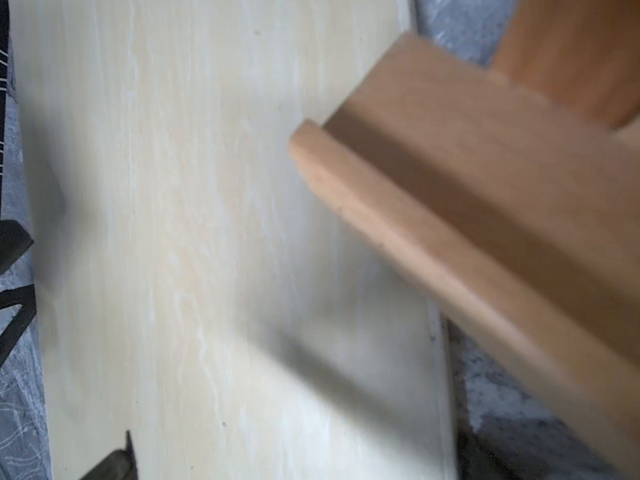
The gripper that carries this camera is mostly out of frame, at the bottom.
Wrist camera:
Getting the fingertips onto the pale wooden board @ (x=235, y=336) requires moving 0.03 m left, 0.01 m up and 0.05 m forward.
